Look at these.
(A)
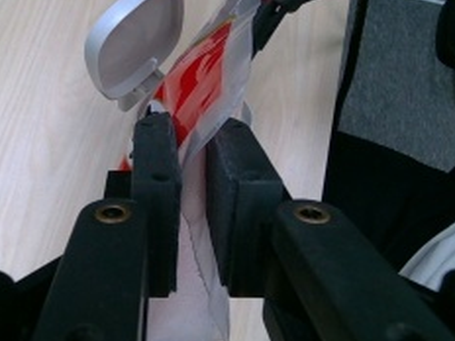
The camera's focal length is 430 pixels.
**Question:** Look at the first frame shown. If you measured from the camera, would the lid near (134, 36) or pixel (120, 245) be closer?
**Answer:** pixel (120, 245)

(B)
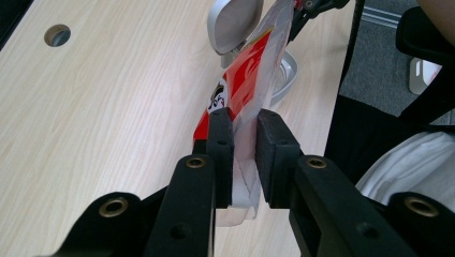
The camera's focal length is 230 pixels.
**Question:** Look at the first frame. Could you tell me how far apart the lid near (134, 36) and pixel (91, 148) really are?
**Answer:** 16.3cm

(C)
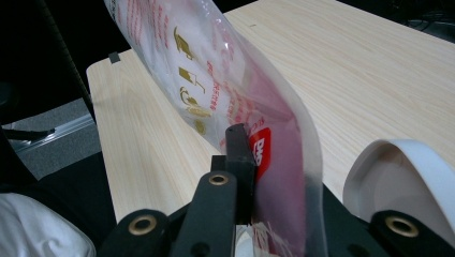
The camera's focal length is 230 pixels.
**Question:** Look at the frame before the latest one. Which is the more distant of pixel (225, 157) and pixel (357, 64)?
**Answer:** pixel (357, 64)

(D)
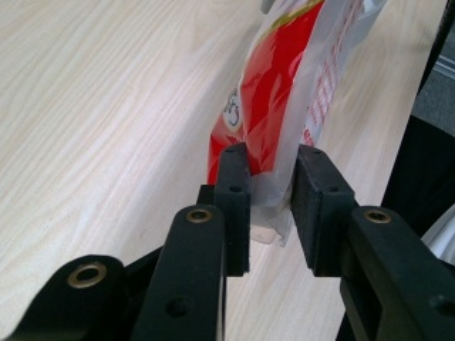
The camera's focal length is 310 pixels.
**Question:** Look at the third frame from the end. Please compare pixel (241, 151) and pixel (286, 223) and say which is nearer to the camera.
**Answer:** pixel (241, 151)

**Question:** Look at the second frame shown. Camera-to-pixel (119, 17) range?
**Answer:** 44.2cm

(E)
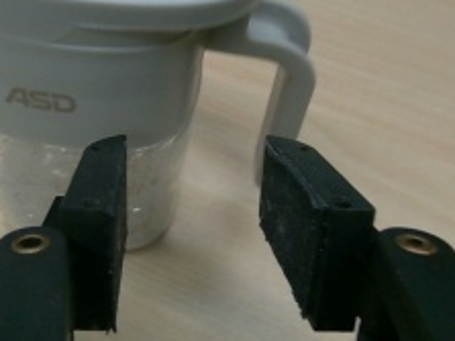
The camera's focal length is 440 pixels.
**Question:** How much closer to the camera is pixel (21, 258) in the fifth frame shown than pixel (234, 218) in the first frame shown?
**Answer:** 2.3cm

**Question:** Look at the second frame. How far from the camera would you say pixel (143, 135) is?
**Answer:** 37.6cm

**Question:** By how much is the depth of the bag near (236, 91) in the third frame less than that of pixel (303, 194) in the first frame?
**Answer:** 28.1cm

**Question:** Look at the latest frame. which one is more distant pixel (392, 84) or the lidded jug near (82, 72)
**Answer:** pixel (392, 84)

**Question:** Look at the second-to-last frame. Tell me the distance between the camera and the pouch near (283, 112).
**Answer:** 9.4cm

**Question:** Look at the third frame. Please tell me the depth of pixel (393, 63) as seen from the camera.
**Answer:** 38.9cm

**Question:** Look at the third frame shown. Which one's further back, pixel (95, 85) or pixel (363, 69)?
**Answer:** pixel (95, 85)

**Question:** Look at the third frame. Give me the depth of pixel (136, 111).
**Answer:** 39.8cm

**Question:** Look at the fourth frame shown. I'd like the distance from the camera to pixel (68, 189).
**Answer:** 27.7cm

